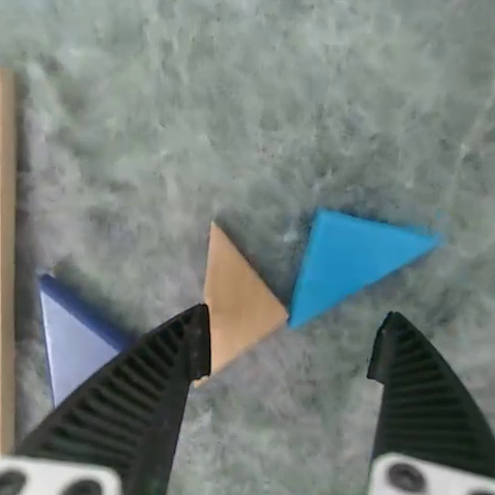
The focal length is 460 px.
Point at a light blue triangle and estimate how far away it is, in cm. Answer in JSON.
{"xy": [350, 259], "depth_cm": 12.9}
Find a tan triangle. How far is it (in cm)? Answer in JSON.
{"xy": [234, 310], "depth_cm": 13.5}
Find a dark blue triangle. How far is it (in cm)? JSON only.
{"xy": [72, 334], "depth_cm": 13.3}
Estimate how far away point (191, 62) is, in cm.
12.4
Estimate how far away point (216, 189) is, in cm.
13.2
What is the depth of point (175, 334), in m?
0.112
